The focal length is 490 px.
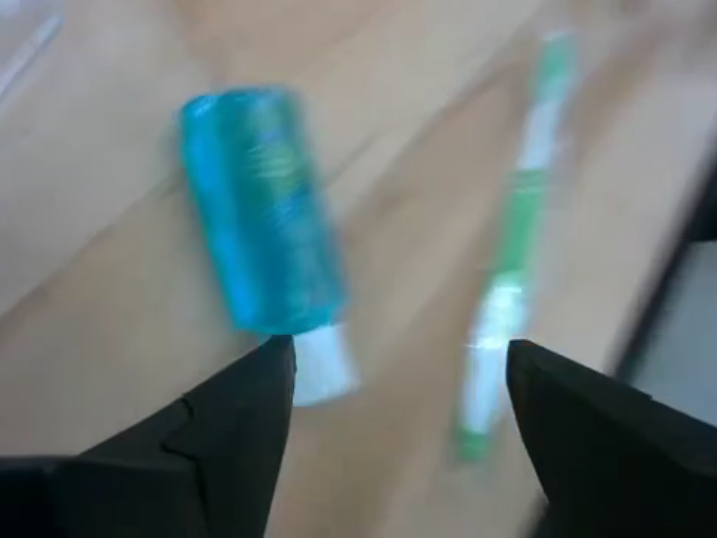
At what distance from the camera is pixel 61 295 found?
12.6 cm

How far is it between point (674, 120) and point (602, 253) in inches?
4.35

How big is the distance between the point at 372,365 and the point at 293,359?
6.6cm

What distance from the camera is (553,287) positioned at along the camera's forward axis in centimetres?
21.2

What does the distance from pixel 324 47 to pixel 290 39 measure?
0.01 metres

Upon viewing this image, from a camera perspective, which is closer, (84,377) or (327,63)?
(84,377)

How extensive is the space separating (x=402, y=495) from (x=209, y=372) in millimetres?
79

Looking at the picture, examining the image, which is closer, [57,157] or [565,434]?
[565,434]

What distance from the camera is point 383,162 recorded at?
17.8cm

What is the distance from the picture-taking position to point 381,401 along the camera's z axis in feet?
0.54

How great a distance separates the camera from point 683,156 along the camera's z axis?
10.83 inches

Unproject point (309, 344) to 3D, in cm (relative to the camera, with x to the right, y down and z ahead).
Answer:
(-1.4, 2.1, 13.5)

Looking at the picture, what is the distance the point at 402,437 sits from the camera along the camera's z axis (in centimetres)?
16.8

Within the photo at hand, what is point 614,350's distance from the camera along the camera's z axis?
22.6 centimetres

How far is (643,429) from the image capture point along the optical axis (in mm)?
65

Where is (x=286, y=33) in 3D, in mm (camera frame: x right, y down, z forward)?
(-25, -80, 166)

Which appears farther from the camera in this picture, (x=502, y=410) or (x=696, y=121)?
(x=696, y=121)

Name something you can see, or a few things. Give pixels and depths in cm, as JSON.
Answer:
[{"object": "teal tube", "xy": [262, 209], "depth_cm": 13.1}]
